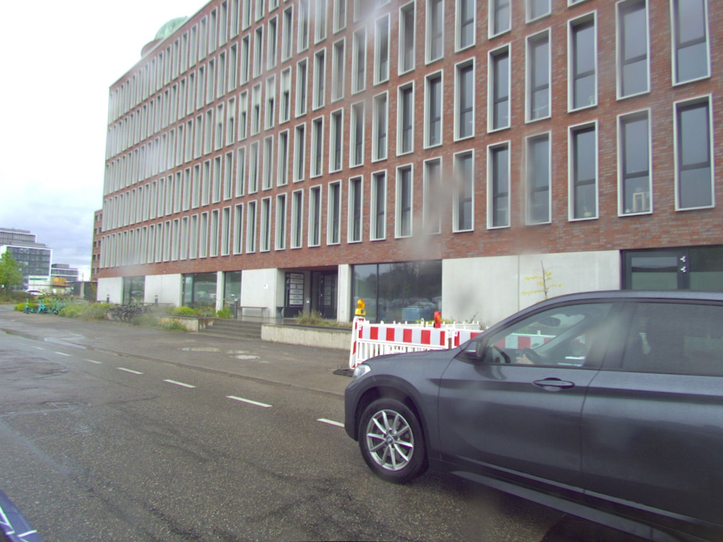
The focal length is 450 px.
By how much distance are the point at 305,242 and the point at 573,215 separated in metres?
12.5

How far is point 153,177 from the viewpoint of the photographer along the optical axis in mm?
35087

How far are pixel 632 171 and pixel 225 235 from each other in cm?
2175

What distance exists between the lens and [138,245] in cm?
3674

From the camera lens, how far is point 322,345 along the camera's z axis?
48.4ft

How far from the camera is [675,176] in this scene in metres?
12.4

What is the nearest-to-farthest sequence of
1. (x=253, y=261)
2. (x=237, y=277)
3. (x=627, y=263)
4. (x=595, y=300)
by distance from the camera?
(x=595, y=300), (x=627, y=263), (x=253, y=261), (x=237, y=277)

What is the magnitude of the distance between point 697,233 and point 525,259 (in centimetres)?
454

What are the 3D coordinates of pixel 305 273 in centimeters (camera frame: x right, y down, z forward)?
(-317, 13, 2534)

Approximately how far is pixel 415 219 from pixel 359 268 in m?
3.57

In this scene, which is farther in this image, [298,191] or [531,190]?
[298,191]

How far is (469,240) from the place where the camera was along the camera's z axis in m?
16.4

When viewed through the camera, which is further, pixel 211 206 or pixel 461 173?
pixel 211 206

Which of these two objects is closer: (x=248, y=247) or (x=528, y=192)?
(x=528, y=192)

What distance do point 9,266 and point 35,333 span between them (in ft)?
146

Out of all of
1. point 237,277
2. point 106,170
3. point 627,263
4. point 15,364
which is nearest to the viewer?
point 15,364

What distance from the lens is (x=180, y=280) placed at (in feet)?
102

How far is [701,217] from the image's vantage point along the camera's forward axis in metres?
12.0

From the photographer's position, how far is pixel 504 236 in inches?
611

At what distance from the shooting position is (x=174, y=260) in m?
31.8

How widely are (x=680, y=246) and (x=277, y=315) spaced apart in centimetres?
1755

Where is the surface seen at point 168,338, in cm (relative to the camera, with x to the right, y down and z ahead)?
(-735, 248, 1691)

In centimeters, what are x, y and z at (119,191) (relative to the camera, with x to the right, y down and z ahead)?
(-2178, -692, 3989)
